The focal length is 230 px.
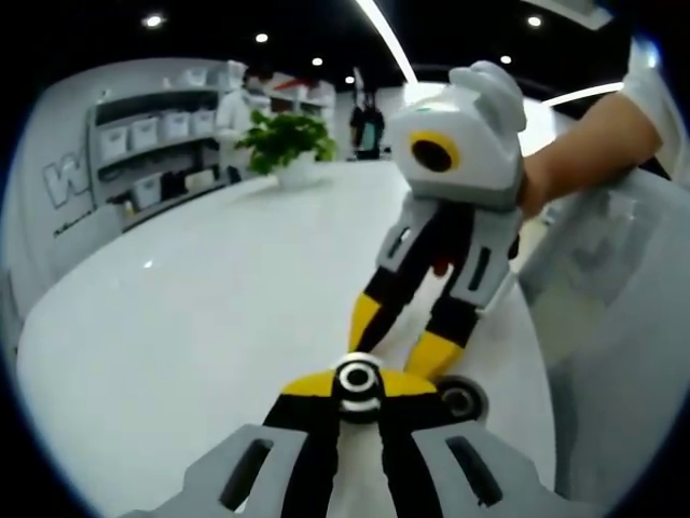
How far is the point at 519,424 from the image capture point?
0.089 metres

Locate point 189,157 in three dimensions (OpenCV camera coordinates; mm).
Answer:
(-1889, -1258, 1960)

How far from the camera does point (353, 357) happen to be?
0.134 metres

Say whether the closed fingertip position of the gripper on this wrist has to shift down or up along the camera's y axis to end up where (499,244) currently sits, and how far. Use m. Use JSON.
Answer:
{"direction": "up", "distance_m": 0.070}

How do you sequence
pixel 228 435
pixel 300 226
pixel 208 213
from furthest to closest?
pixel 208 213 → pixel 300 226 → pixel 228 435

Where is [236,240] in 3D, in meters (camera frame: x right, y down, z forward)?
(-0.204, -0.045, 0.370)

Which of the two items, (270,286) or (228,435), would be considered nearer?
(228,435)

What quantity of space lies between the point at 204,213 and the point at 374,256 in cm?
59.8

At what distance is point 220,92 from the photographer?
4.984ft

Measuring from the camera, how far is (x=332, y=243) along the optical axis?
0.330 metres

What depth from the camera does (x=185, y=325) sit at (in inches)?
7.22

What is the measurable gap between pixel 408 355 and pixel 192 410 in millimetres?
163

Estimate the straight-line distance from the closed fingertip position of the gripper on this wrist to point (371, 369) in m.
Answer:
0.013

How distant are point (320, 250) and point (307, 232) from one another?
0.081m

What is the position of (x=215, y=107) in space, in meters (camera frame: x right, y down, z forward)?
(-1.573, -1.817, 1.829)

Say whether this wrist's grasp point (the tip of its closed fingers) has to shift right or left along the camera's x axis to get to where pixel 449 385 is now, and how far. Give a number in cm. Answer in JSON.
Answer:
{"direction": "right", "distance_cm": 5.1}

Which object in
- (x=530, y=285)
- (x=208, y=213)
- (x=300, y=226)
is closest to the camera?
(x=530, y=285)

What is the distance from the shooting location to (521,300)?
0.192m

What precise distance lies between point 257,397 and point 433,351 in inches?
4.56

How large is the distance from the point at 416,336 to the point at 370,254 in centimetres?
14.5

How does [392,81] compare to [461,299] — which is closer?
[461,299]

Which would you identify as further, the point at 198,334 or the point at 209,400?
the point at 198,334

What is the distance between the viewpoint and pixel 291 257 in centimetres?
29.9

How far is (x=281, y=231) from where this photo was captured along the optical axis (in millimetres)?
390

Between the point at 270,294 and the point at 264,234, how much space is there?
0.615 feet

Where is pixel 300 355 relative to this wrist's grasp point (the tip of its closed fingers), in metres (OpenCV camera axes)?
(-0.042, 0.009, 0.044)

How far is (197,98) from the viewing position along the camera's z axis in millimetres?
1488
